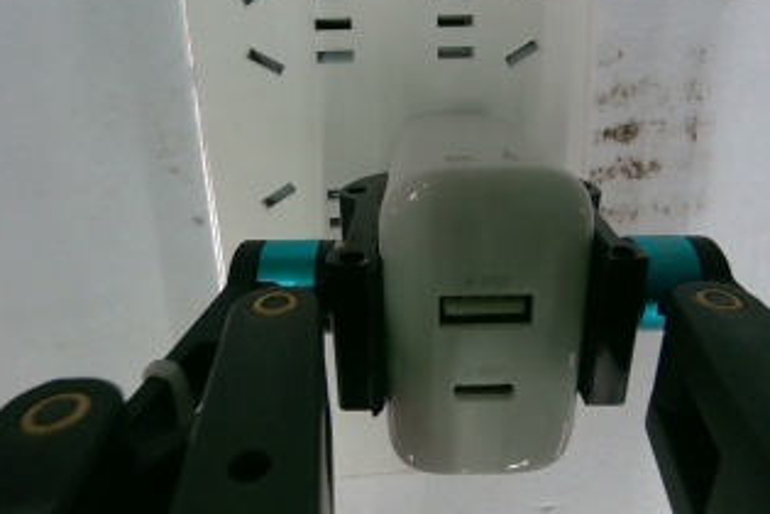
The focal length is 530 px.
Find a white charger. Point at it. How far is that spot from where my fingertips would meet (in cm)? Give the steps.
Where the fingertips would meet: at (454, 250), depth ≈ 11.2 cm
White charger: at (487, 331), depth ≈ 8.3 cm
Ahead = object depth − fingertip depth = 8.3 − 11.2 = -2.9 cm
Right of the fingertips ≈ 0.3 cm
Down from the fingertips ≈ 1.1 cm
Straight-line distance = √(ahead² + right² + down²) = √((-2.9)² + 0.3² + 1.1²) = 3.1 cm
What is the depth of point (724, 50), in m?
0.145
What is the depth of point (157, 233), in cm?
14.5
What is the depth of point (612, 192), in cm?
15.3
